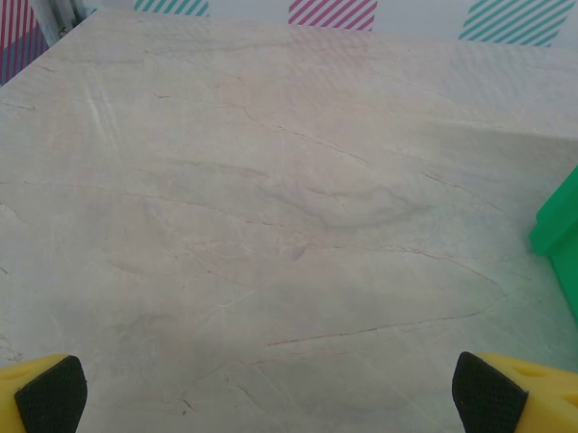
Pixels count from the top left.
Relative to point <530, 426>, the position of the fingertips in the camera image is higher.
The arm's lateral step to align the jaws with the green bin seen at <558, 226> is 14.3 cm right.
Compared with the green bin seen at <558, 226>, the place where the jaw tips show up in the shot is lower.
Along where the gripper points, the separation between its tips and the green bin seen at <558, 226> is 9.7 cm.
